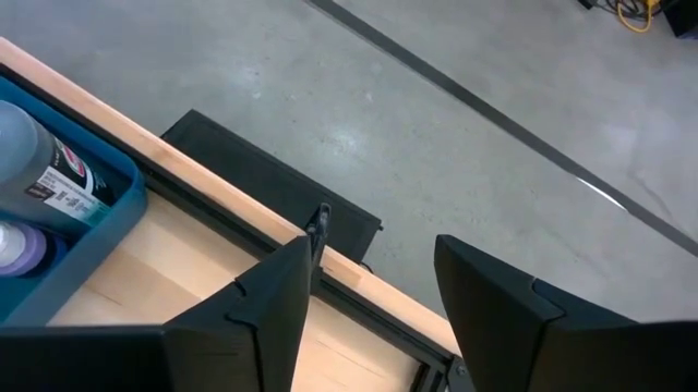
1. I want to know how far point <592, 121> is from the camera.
1.65 m
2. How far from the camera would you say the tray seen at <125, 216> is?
0.27 m
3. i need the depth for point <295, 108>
1.31 m
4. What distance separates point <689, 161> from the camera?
1.72 m
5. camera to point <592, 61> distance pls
1.79 m
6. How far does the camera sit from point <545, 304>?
0.06 m
